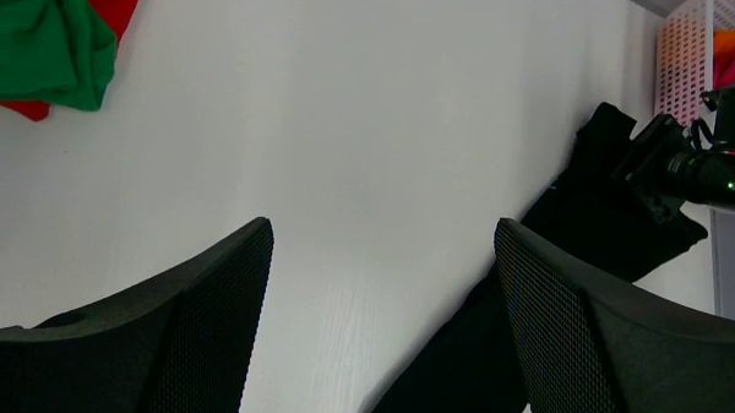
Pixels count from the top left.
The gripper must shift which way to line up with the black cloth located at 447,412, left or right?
It's right for the black cloth located at 447,412.
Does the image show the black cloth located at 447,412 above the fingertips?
No.
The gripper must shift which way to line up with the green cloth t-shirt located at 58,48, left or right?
It's left for the green cloth t-shirt located at 58,48.
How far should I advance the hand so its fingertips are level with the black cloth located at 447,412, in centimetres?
Looks like 3.9 cm.
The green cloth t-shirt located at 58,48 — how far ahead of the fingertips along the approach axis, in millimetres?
The green cloth t-shirt located at 58,48: 202 mm.
